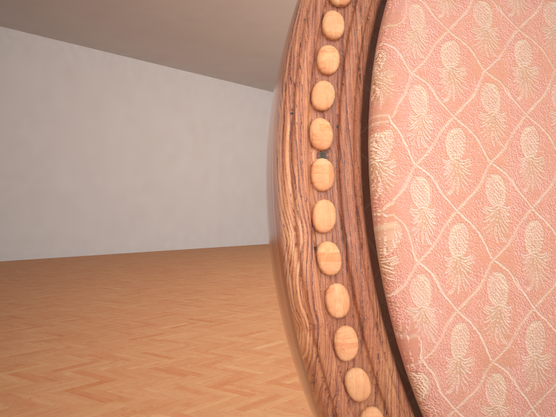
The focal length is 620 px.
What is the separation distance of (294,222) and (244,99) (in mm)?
15445

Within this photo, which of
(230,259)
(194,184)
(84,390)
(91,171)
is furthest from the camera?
(194,184)

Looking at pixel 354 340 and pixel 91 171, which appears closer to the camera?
pixel 354 340

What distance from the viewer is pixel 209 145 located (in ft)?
47.2

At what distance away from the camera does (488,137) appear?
8.2 inches

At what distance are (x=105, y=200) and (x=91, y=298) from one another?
22.5 ft

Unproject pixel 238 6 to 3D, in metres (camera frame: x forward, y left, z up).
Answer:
(9.61, 0.62, 3.15)

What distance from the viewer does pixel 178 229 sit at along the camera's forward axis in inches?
535

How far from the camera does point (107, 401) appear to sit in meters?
2.42

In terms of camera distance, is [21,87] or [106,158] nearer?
[21,87]

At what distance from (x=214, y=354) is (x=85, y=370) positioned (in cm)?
66

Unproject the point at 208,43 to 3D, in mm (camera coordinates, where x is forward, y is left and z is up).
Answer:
(11634, 1312, 3122)

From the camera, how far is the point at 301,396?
247 centimetres

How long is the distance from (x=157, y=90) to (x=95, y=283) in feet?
23.8

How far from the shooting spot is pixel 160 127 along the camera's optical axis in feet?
43.4

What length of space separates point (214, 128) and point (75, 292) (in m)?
8.99

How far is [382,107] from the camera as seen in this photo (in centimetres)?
21

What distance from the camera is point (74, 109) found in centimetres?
1158

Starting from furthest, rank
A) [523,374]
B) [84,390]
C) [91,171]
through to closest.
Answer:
[91,171]
[84,390]
[523,374]

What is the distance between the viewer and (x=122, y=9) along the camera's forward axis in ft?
31.8

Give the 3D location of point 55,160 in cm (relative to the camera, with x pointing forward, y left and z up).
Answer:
(1124, 408, 88)

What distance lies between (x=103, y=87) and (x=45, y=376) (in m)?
10.1
